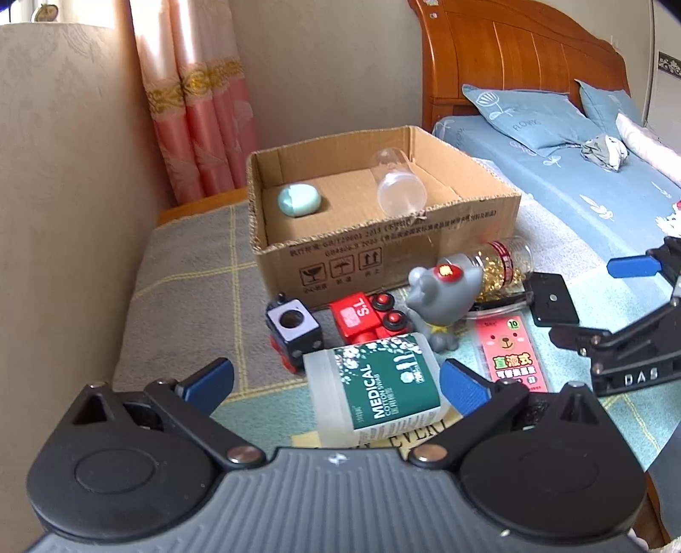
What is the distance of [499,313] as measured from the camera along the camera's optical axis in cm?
23.3

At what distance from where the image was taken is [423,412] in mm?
175

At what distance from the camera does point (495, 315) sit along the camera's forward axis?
9.16 inches

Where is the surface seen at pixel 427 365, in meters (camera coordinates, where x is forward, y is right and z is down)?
(0.192, 0.057, 0.050)

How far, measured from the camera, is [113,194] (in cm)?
34.8

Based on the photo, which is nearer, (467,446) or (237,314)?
(467,446)

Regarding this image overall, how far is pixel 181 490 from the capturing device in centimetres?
4.5

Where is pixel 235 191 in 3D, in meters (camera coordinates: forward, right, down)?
(0.475, -0.164, -0.152)

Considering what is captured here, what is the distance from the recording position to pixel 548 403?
0.077m

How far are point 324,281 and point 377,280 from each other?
0.163ft

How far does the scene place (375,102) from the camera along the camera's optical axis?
1.179 m

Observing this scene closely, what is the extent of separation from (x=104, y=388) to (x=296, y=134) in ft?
4.250

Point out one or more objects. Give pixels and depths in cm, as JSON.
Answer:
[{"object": "cube", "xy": [293, 326], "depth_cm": 21.7}, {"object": "swab container", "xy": [379, 387], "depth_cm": 18.3}]

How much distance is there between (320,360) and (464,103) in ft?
4.193

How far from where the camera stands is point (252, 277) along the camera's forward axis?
32.5 centimetres

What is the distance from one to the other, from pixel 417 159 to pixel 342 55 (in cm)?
90.9

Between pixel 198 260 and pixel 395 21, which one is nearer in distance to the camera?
pixel 198 260

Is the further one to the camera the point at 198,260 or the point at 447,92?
the point at 447,92
